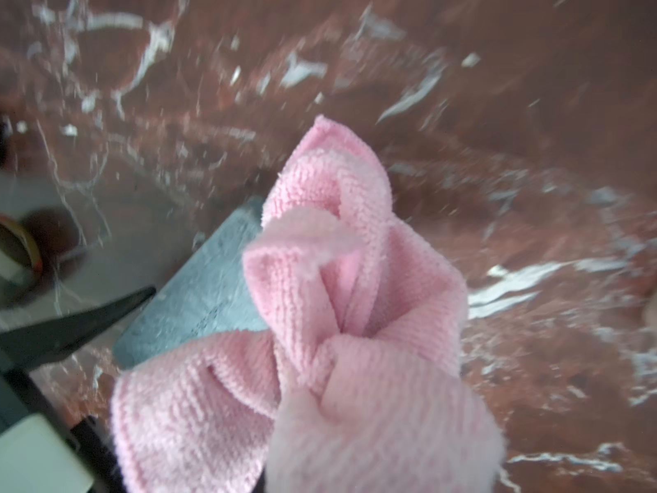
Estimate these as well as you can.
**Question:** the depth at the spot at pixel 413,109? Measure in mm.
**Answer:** 143 millimetres.

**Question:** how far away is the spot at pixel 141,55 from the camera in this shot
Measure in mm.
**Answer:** 170 millimetres.

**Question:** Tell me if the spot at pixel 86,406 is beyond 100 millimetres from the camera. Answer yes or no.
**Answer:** Yes.

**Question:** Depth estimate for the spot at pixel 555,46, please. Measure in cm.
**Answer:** 12.3 centimetres.

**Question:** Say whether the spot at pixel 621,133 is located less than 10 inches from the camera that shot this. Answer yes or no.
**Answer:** Yes.

